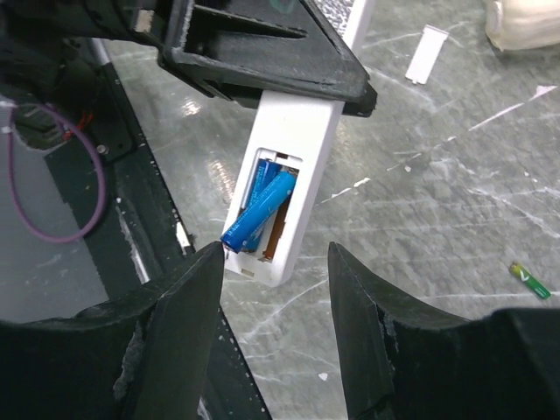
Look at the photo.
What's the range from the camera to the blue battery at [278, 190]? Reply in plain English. I'd estimate 15.9 centimetres.
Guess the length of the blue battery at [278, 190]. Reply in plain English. Best guess, 4.5 centimetres.
